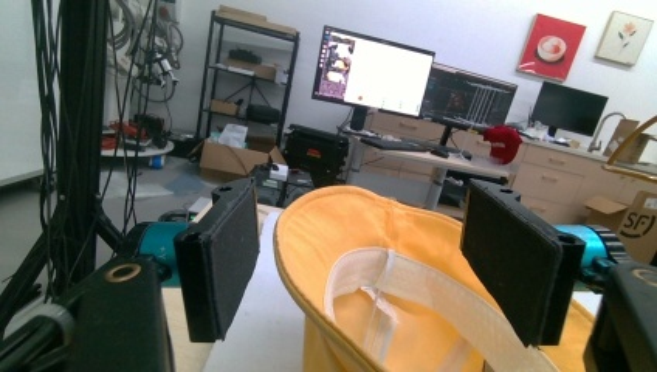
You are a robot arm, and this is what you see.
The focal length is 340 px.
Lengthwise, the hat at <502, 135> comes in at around 193mm.
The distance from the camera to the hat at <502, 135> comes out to 1734mm.
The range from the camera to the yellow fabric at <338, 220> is 221mm.
